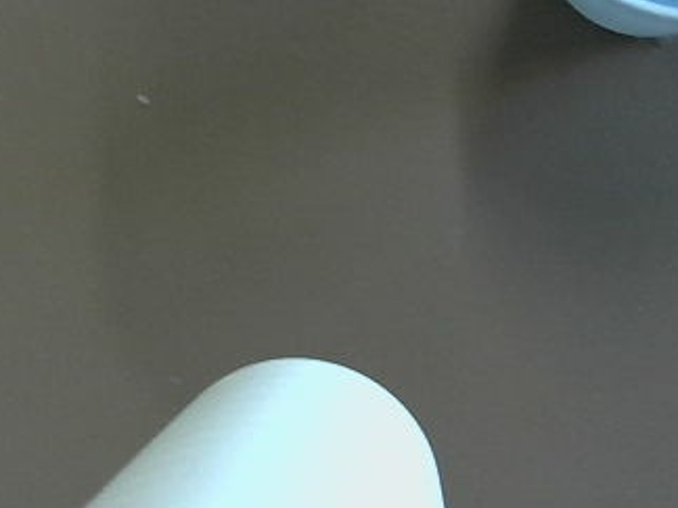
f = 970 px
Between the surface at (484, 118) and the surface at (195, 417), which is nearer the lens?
The surface at (195, 417)
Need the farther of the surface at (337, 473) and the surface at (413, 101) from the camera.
The surface at (413, 101)
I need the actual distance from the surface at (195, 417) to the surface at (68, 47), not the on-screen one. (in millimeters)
154 mm
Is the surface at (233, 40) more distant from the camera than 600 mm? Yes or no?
No
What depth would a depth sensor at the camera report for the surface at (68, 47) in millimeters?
285 mm
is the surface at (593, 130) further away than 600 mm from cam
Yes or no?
No
